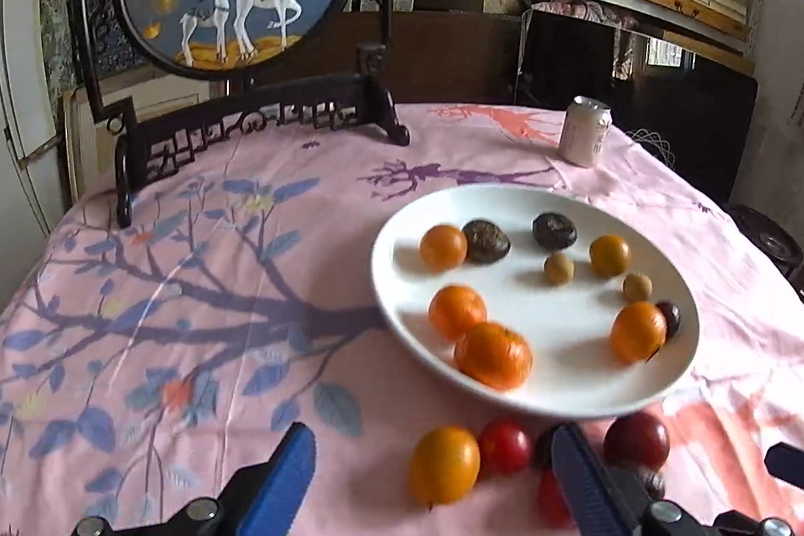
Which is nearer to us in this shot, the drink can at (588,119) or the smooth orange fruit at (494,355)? smooth orange fruit
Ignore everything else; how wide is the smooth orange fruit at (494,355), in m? 0.043
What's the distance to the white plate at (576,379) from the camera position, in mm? 262
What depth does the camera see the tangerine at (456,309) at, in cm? 25.8
